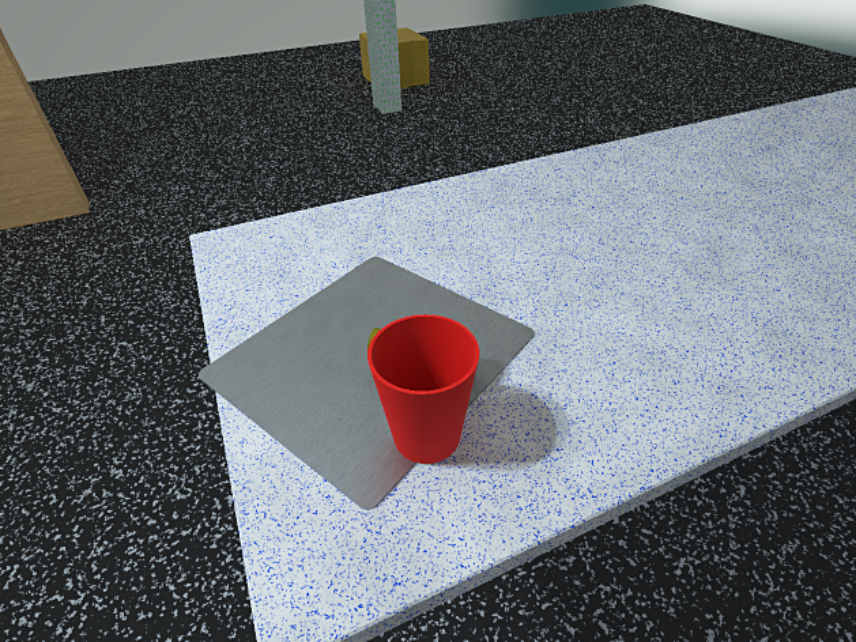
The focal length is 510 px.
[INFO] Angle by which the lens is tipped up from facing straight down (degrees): 48
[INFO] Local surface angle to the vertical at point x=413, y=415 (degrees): 7
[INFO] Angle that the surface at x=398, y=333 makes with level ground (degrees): 83
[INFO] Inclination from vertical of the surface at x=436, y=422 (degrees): 7
